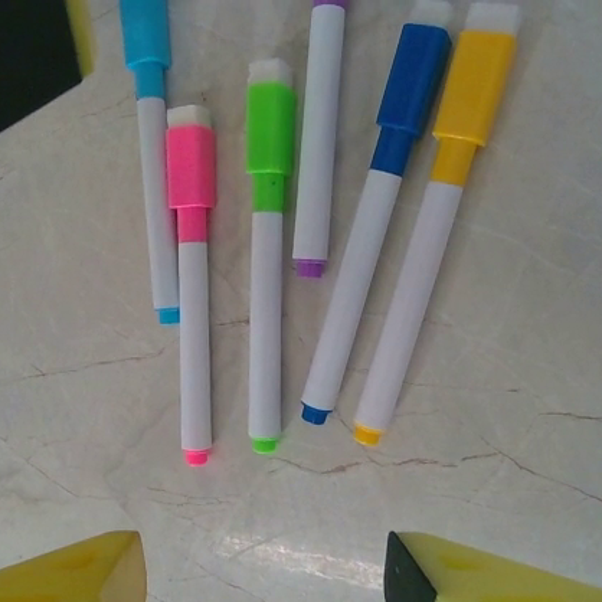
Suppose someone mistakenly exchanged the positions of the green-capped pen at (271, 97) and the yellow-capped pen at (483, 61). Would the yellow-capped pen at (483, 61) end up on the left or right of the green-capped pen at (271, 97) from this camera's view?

left

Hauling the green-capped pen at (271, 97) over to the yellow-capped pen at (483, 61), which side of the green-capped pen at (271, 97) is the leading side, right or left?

right

